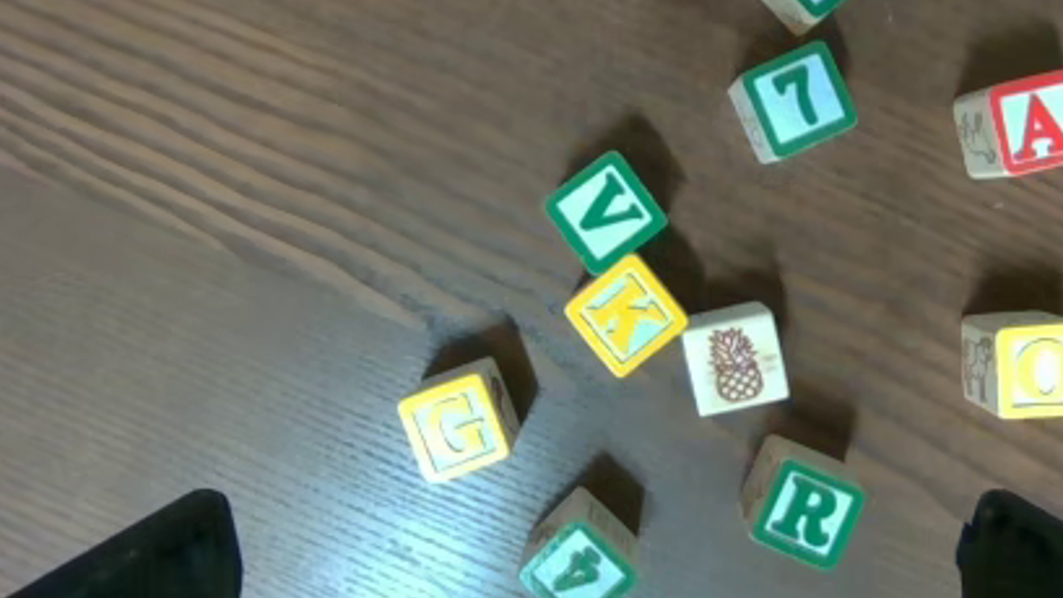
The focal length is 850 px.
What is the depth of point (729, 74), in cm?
30.2
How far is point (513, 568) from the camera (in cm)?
31.2
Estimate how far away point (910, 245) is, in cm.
30.2
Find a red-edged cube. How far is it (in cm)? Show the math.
Position in the image: (1022, 120)
Edges: (1014, 80), (1033, 169)
Apparent size = √((1033 − 1014)² + (169 − 80)²) = 91 px
True size ≈ 2.9 cm
Depth = focal length × true size / apparent size = 850 × 2.9 / 91 = 27.1 cm
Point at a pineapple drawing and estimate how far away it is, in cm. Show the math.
Position in the image: (739, 383)
Edges: (725, 329), (743, 399)
Apparent size = √((743 − 725)² + (399 − 329)²) = 72 px
True size ≈ 2.4 cm
Depth = focal length × true size / apparent size = 850 × 2.4 / 72 = 28.3 cm
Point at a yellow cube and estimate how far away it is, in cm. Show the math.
Position in the image: (625, 315)
Edges: (598, 280), (654, 352)
Apparent size = √((654 − 598)² + (352 − 280)²) = 91 px
True size ≈ 3.0 cm
Depth = focal length × true size / apparent size = 850 × 3.0 / 91 = 28.0 cm
